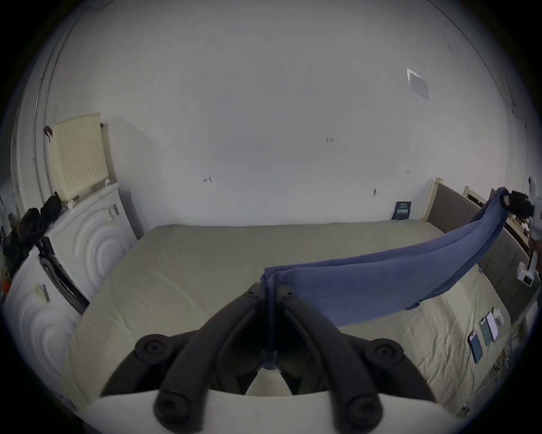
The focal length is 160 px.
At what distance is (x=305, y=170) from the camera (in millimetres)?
784

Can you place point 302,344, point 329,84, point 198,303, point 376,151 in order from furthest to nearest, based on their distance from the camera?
1. point 376,151
2. point 329,84
3. point 198,303
4. point 302,344

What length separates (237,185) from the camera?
81.2cm

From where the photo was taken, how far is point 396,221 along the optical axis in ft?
2.88

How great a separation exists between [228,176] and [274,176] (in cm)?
23.7

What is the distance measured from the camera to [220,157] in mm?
739

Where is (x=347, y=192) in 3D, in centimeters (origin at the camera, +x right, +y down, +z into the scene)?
(43.4, -14.5, 84.4)

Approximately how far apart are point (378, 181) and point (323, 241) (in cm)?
52.5

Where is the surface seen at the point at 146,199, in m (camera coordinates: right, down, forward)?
(-0.798, -0.120, 0.827)

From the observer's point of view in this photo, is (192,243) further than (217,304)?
Yes

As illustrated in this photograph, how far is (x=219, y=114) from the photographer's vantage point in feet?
2.07

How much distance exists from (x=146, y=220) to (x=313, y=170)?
3.663 feet

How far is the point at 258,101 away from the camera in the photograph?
0.61 m

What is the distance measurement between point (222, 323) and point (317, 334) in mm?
44

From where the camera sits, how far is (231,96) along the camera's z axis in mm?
591

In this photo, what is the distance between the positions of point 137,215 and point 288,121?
1.14 meters

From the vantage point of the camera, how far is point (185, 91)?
55.1 centimetres

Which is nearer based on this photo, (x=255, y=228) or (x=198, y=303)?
(x=198, y=303)

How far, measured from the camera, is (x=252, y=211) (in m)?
0.88

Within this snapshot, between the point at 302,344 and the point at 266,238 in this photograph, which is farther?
the point at 266,238

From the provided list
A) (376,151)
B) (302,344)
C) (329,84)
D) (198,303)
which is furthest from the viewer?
(376,151)

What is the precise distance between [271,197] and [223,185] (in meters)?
0.26

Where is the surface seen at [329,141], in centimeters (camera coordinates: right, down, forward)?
(29.1, -38.1, 71.1)
